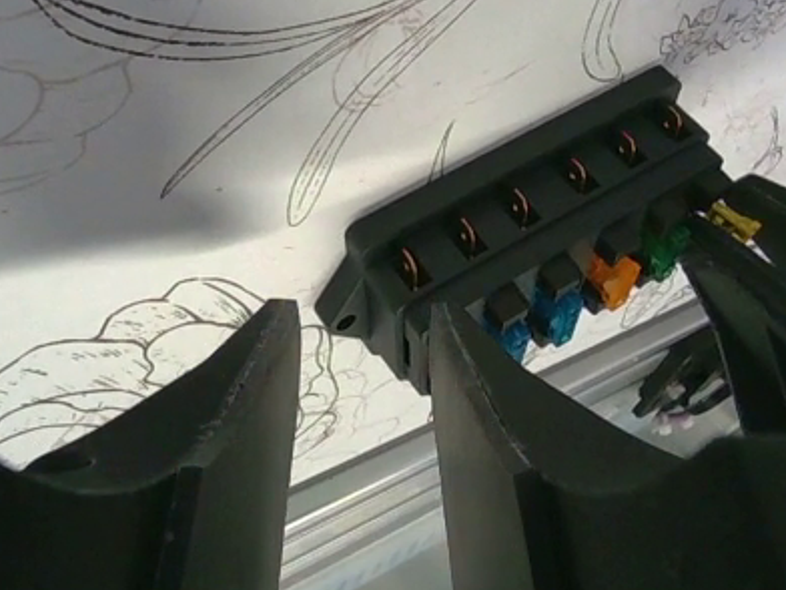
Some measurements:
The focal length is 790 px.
To line up with the yellow fuse at 724,217, the gripper must shift right.
Along the tool axis, the yellow fuse at 724,217 sits beyond the tool tip by 4.4 centimeters.
